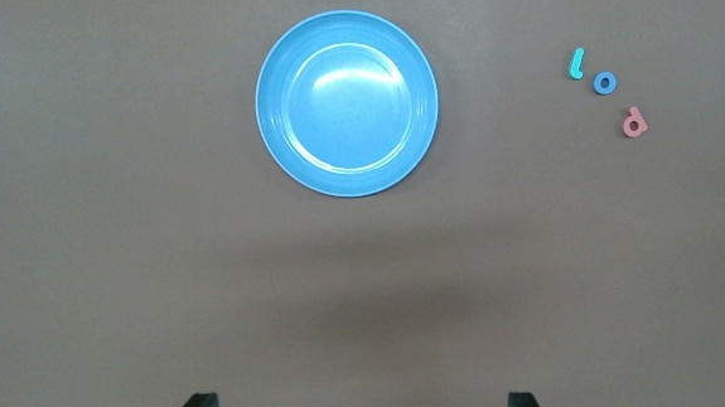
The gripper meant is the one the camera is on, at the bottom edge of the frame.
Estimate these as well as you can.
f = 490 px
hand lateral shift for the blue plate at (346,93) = Left: 1.8 inches
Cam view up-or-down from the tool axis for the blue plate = Up
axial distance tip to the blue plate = 15.6 inches
